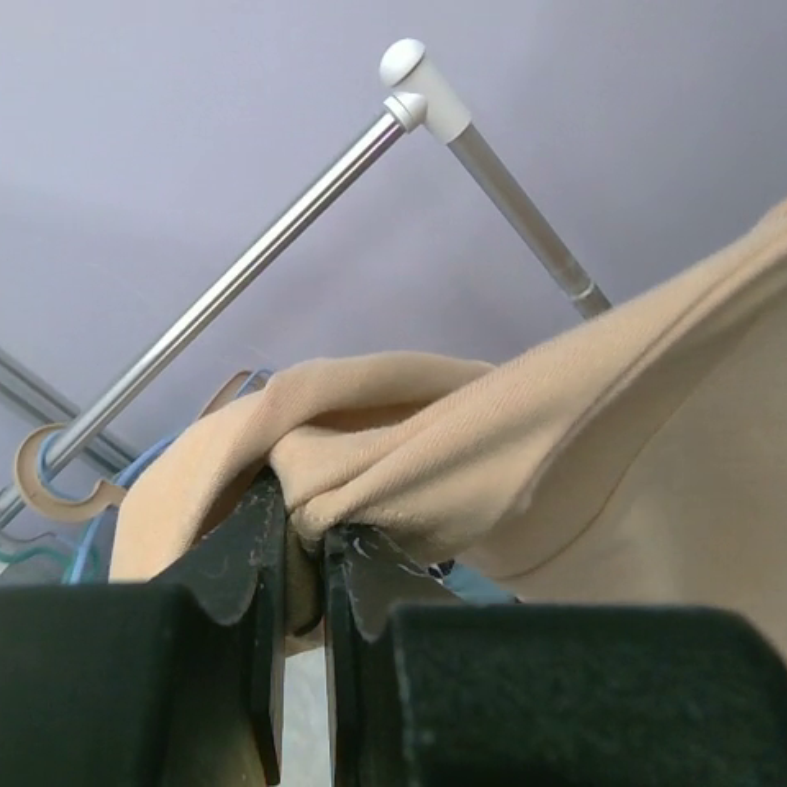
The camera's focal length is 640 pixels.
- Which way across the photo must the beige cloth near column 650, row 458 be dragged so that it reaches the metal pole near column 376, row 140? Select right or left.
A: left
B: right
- A
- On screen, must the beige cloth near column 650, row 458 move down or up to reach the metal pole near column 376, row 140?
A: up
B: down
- A
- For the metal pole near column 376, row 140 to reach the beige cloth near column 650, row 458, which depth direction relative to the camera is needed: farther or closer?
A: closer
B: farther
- A
